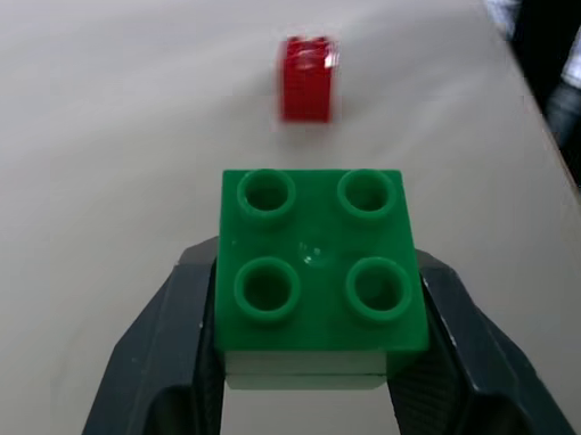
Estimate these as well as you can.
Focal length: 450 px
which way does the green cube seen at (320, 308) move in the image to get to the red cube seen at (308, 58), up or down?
up
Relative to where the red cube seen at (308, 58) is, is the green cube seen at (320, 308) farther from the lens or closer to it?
closer
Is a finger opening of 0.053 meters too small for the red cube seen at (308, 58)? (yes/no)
no
